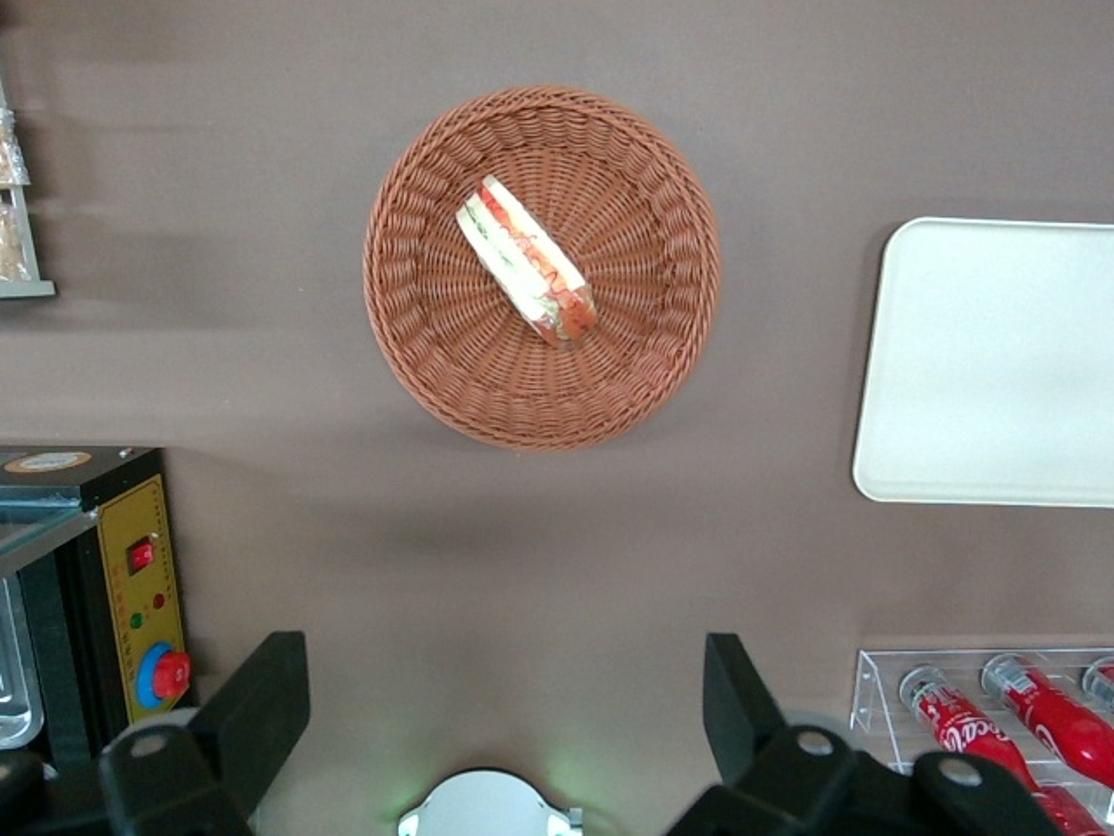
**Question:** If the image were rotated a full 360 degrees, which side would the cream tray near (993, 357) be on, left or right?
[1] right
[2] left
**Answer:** 1

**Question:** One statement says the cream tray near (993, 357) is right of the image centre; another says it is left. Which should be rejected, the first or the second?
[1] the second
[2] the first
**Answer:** 1

